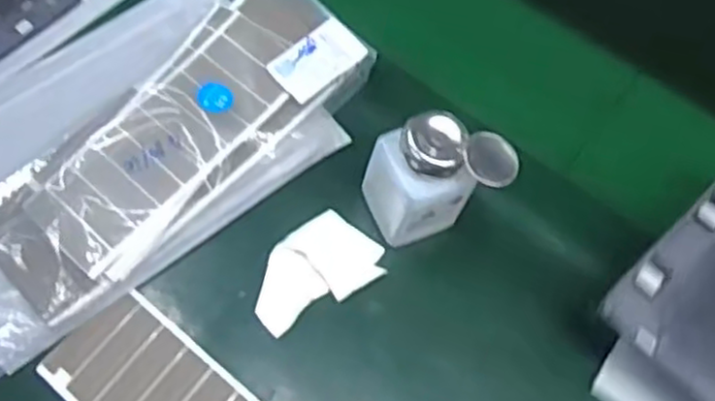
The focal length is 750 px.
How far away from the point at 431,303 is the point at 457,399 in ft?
0.204

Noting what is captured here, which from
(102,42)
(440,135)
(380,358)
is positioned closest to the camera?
(440,135)

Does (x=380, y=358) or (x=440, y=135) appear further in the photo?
(x=380, y=358)

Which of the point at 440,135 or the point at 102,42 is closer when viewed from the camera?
the point at 440,135

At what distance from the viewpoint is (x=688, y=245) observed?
0.509 meters

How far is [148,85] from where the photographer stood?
53.5cm

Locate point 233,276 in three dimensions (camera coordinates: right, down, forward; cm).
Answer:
(-8.7, 5.1, 50.8)

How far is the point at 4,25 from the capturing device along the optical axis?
1.833 ft

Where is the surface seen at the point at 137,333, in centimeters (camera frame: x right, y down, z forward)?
(-14.7, 8.8, 48.8)

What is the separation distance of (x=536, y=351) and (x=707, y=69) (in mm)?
470

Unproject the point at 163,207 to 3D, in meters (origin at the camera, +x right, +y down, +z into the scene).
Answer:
(-0.134, 0.005, 0.500)

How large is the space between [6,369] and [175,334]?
0.107m

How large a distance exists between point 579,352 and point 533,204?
0.103 m

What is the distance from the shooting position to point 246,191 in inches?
20.66

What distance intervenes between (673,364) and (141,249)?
0.333 m

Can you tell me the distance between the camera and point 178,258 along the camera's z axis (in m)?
0.509

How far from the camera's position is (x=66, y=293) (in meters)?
0.462

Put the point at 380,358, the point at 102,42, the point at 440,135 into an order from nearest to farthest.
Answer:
1. the point at 440,135
2. the point at 380,358
3. the point at 102,42

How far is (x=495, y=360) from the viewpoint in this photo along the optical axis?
0.510 m

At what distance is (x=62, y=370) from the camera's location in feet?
1.558

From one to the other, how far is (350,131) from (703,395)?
273 millimetres

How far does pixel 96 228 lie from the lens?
18.69 inches
